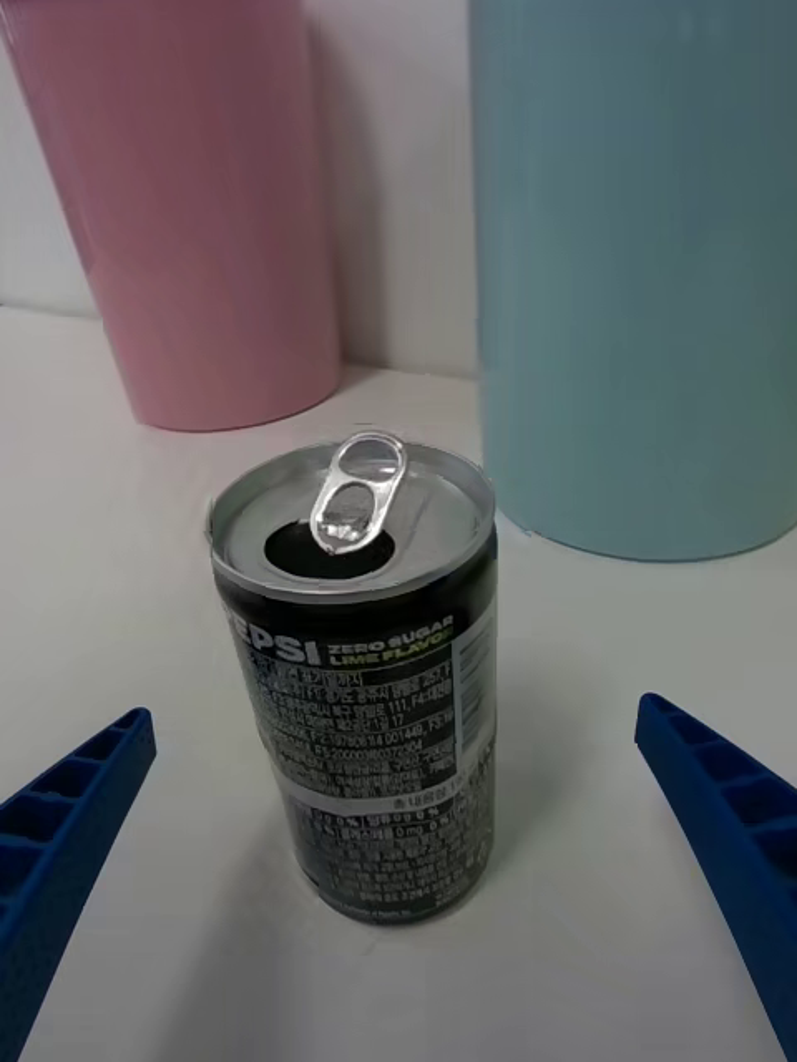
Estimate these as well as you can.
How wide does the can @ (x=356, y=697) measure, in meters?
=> 0.05 m
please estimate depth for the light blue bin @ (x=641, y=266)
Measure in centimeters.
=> 20 cm
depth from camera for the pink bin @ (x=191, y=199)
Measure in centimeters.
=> 34 cm
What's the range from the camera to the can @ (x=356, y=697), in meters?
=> 0.11 m
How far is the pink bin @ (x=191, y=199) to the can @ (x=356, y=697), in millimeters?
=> 320 mm
